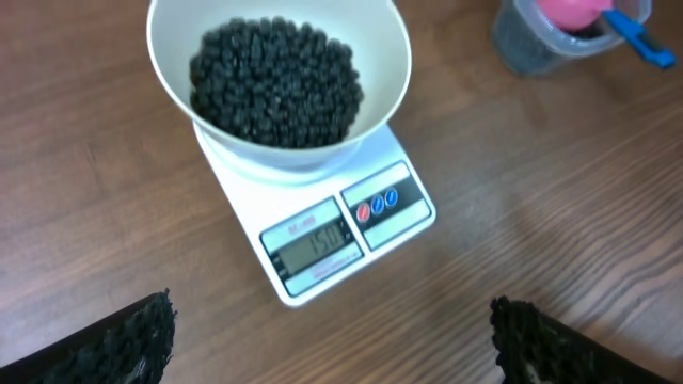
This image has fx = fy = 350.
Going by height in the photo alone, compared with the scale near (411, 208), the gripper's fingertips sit lower.
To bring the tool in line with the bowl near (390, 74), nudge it right.
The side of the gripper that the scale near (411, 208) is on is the right.
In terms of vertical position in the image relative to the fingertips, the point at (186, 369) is further down.
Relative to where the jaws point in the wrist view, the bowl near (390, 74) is 1.5 inches up.
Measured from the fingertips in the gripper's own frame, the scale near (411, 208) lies 2.3 inches right, 2.8 inches down and 7.5 inches forward.
